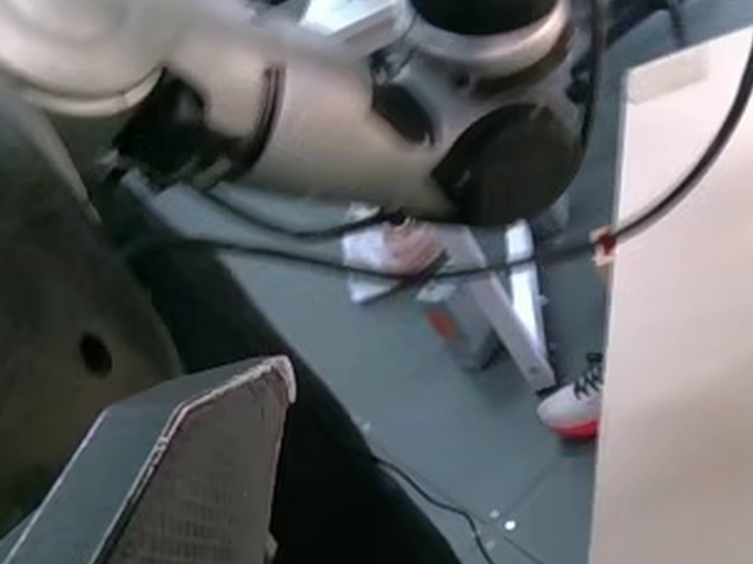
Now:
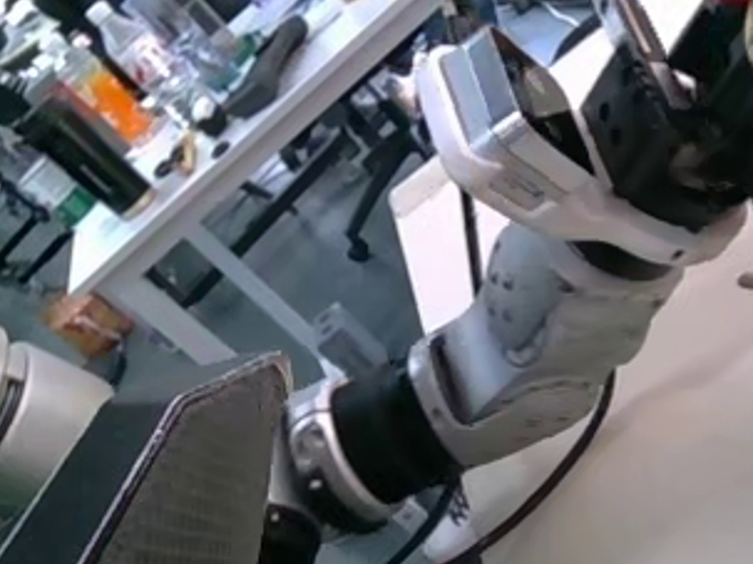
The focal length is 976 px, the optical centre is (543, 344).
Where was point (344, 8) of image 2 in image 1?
out of view
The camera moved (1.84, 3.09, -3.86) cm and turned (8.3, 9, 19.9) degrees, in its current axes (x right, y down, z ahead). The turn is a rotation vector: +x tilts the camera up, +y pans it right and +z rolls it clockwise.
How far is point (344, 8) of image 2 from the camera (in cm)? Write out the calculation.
Same point in image 1: out of view, so can't triangulate
Depth by eye ≈ 147.9 cm
